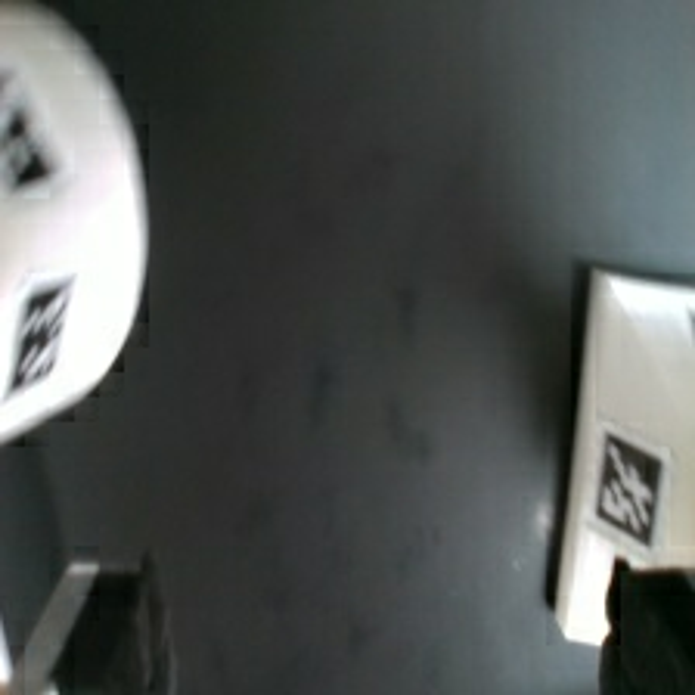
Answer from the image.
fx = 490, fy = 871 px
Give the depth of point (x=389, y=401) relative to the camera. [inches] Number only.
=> 8
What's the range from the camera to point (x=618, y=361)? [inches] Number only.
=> 8
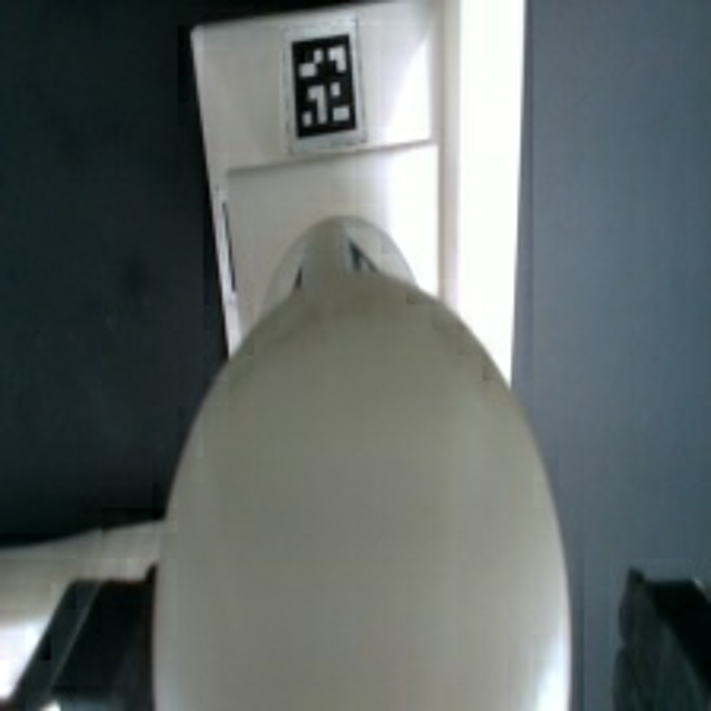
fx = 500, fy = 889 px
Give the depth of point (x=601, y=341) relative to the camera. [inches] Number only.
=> 9
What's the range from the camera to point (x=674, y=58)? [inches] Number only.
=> 8
